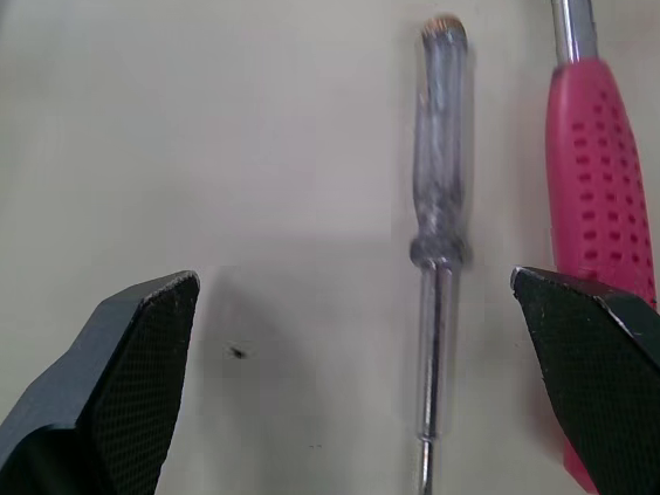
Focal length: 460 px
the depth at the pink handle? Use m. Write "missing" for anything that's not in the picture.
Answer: ~0.101 m.
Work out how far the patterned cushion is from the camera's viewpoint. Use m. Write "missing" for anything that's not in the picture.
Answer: missing
